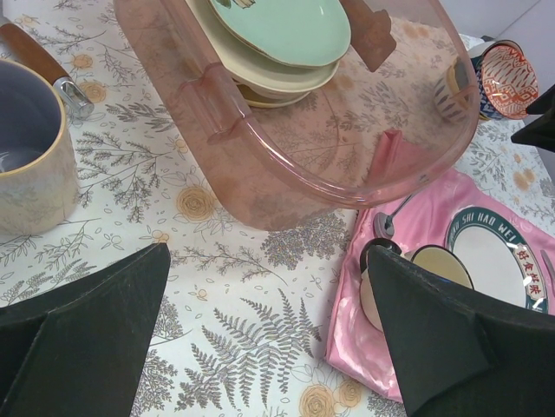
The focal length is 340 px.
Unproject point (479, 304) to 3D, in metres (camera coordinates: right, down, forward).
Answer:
(0.051, 0.023, 0.082)

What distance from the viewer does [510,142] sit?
66.3cm

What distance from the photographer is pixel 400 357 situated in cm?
11.3

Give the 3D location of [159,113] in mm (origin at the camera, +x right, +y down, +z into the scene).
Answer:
(-123, -109, 377)

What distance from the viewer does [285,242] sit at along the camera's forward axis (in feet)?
1.26

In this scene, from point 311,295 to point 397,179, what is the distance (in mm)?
169

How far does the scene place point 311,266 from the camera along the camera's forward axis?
0.39m

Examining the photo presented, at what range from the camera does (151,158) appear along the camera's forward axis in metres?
0.35

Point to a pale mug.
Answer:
(30, 156)

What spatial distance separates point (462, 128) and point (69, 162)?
1.126 feet

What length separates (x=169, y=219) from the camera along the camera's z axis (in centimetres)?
34.0

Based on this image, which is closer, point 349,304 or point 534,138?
point 349,304

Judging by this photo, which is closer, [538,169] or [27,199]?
[27,199]

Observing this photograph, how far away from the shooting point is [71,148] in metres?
0.25

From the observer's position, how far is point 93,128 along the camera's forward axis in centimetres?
34.1

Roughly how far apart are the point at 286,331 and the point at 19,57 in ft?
1.22

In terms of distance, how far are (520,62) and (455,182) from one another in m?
0.23
